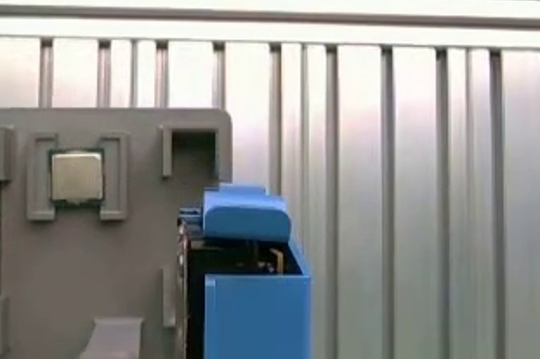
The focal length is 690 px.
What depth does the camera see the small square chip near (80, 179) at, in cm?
44.6
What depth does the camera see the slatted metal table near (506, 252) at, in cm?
48.0
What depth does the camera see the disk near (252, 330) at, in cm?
12.3
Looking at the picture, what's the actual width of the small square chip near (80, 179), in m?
0.033
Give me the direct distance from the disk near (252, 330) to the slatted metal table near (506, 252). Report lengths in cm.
41.5
